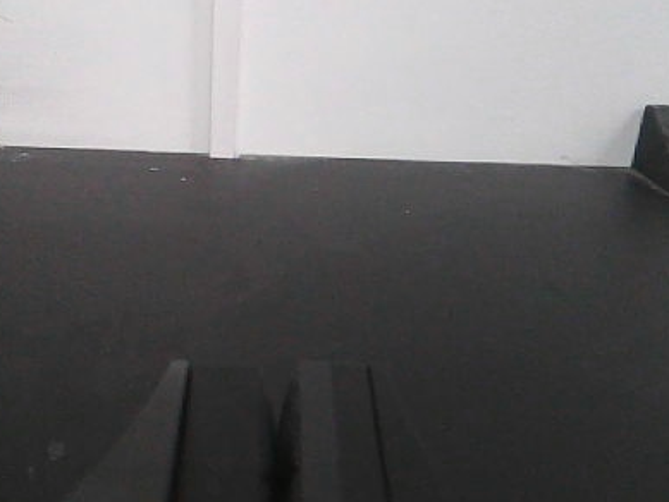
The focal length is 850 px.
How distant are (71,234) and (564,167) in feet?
1.69

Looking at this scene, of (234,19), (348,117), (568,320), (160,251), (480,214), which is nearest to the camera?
(568,320)

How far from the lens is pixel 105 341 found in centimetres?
49.4

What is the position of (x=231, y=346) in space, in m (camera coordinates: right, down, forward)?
(-0.061, 0.056, 0.502)

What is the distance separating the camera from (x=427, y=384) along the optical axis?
0.48 meters

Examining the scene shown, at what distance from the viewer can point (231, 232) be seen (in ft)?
2.17

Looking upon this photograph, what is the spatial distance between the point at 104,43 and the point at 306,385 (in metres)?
0.75

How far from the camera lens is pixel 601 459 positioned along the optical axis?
16.96 inches

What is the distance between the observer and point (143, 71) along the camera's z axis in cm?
80.7

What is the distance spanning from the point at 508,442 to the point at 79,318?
0.859ft

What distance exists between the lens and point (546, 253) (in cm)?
67.4

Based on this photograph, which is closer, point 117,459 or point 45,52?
point 117,459

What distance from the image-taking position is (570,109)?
879mm

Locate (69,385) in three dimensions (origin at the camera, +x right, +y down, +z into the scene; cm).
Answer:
(-14.1, 7.2, 44.8)

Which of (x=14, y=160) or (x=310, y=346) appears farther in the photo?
(x=14, y=160)

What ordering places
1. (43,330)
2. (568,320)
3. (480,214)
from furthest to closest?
(480,214), (568,320), (43,330)

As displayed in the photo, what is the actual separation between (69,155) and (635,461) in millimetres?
585

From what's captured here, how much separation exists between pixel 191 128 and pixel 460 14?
0.29 meters

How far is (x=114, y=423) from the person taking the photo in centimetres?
42.2

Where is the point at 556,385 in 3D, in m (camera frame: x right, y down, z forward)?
(0.124, 0.076, 0.493)

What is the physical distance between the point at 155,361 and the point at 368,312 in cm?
14.8

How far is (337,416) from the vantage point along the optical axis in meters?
0.10
